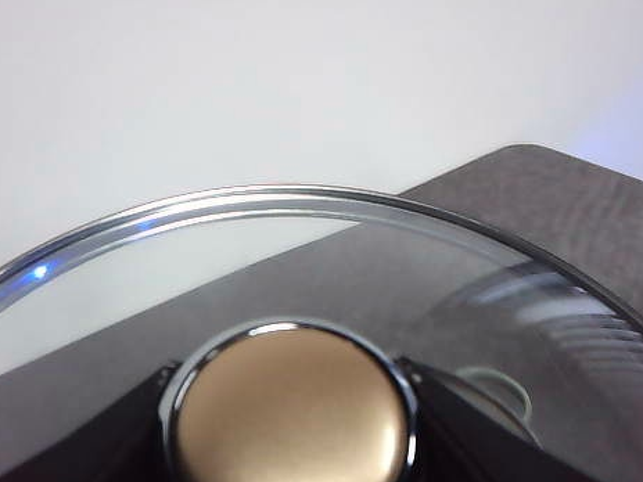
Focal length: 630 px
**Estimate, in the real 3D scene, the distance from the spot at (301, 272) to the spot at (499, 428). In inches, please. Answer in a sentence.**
Measured point to point, the spot at (301, 272) and the spot at (499, 428) are 30.4 inches apart.

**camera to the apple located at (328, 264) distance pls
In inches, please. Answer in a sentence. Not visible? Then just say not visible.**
not visible

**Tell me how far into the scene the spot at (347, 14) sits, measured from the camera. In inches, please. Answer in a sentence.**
Relative to the camera, the spot at (347, 14) sits at a depth of 31.8 inches.

